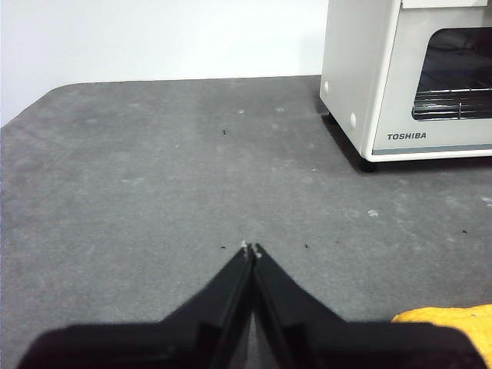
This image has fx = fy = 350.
Identify whether the oven at (408, 76) is left or right of the gripper in the image. Not visible? Then just say "n/a".
Answer:
Right.
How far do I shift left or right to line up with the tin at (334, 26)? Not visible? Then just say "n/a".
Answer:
n/a
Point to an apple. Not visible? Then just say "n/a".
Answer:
n/a
